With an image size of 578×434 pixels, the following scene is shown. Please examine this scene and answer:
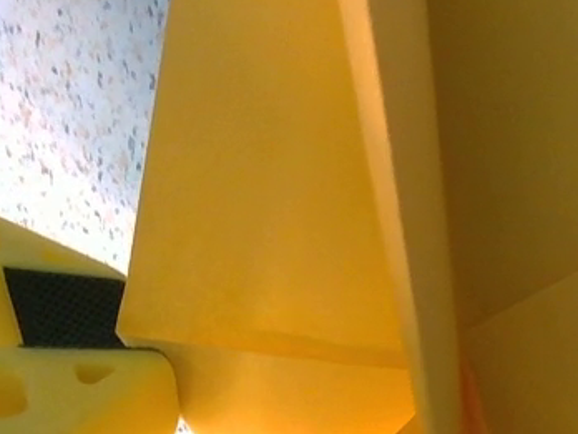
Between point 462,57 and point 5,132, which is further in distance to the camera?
point 5,132

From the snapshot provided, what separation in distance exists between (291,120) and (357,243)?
0.022m

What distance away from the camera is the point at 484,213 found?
3.84 inches

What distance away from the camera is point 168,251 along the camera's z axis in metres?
0.108

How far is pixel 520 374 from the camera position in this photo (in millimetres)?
96

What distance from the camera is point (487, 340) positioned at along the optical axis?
99mm

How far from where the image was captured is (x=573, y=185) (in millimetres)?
89

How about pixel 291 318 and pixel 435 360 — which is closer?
pixel 435 360

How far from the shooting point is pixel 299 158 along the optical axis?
0.104m

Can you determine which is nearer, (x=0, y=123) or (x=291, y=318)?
(x=291, y=318)

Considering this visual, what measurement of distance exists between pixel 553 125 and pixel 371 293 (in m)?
0.037

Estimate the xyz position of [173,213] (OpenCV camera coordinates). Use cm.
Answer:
(-1.8, 0.0, 10.9)

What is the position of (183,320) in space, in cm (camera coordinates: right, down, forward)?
(-1.7, 1.7, 10.8)

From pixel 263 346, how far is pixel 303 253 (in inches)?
0.65

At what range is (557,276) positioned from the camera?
91 mm

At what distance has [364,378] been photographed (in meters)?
0.103

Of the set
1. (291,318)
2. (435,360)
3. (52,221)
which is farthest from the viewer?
(52,221)

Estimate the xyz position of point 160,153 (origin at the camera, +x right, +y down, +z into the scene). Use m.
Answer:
(-0.020, -0.010, 0.110)

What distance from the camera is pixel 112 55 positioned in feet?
0.584

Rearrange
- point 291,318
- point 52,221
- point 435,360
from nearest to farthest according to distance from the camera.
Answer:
point 435,360
point 291,318
point 52,221

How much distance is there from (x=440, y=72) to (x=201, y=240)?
46 millimetres

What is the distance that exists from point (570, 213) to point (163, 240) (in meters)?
0.063

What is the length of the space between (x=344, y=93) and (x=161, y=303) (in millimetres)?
44
